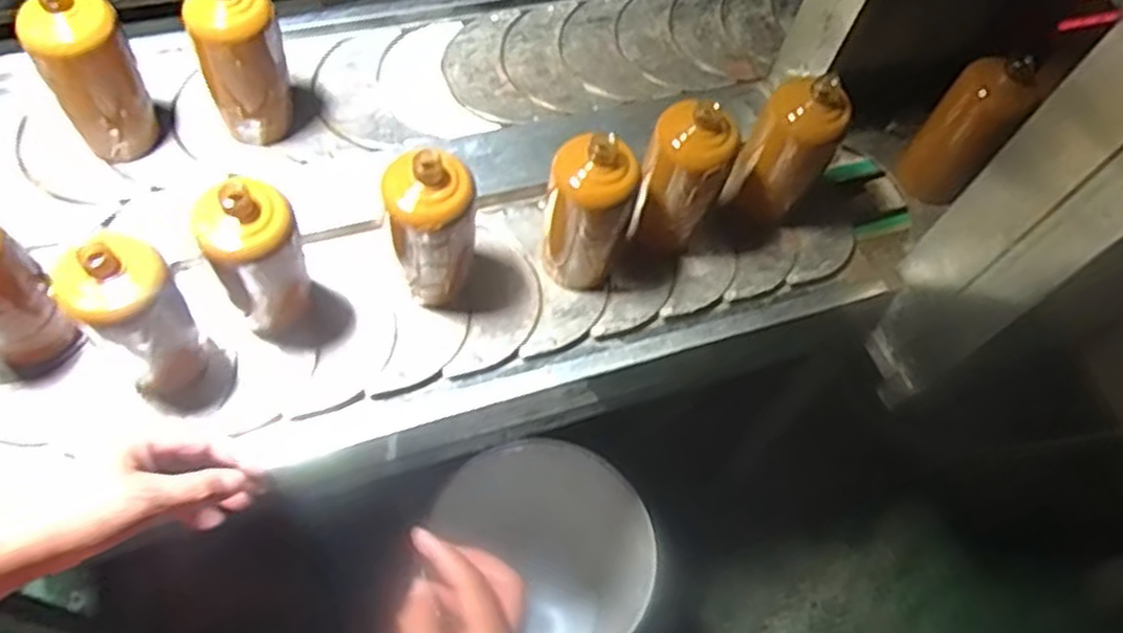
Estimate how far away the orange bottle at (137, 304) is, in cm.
67.6
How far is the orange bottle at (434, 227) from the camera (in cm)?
75.6
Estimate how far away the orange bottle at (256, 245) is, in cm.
71.8
